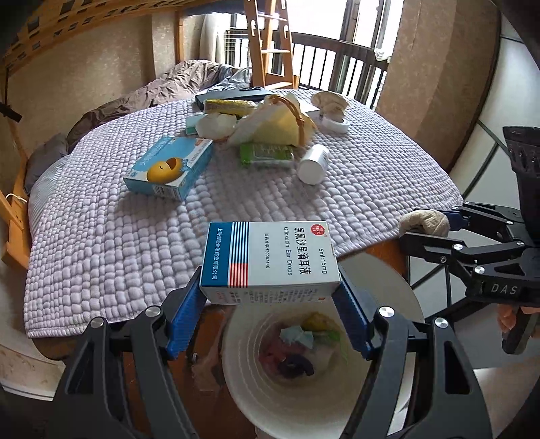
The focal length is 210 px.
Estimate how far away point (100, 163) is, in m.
0.23
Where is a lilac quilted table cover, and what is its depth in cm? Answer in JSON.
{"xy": [101, 236], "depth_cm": 16.0}
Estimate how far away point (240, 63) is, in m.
2.09
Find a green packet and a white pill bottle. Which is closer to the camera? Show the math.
Green packet: pixel (265, 154), depth ≈ 22.6 cm
White pill bottle: pixel (314, 164), depth ≈ 20.3 cm
Compare the depths: 20.3 < 22.6
Answer: white pill bottle
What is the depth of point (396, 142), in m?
0.33
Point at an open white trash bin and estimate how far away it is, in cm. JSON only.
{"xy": [249, 398], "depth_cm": 17.4}
